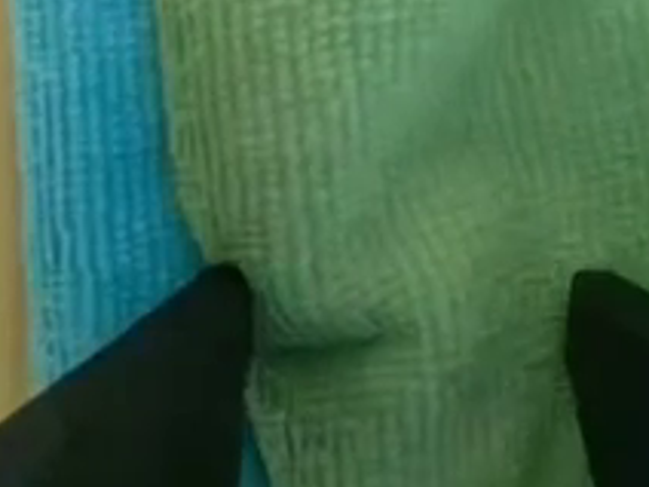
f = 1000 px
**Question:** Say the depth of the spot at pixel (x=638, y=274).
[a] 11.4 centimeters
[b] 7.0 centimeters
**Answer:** a

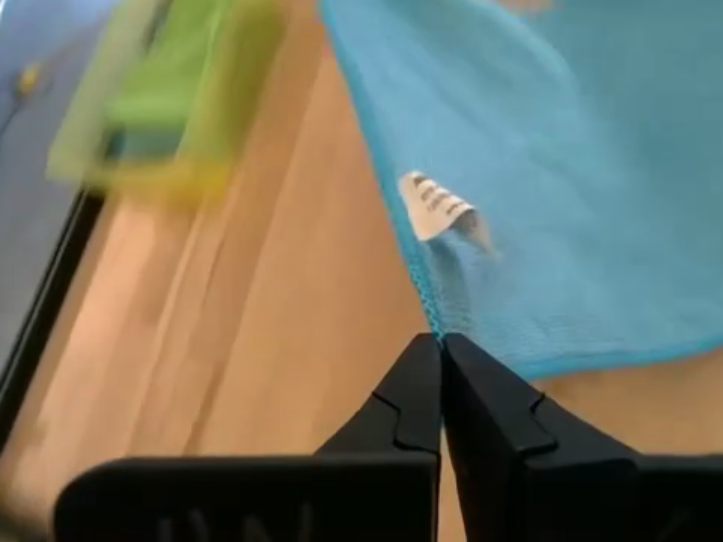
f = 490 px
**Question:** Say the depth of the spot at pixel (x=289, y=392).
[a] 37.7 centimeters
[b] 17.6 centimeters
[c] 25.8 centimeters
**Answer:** a

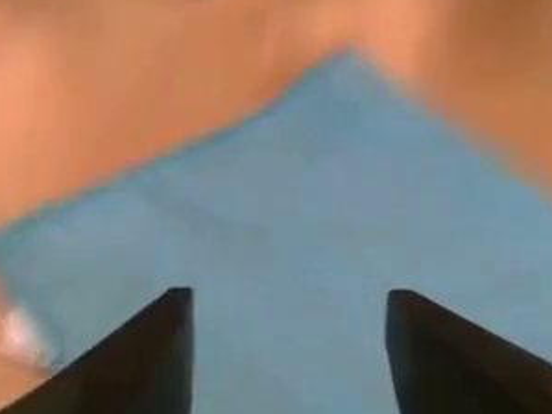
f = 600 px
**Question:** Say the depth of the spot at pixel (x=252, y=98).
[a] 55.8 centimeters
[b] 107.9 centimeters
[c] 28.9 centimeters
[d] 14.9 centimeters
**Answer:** c

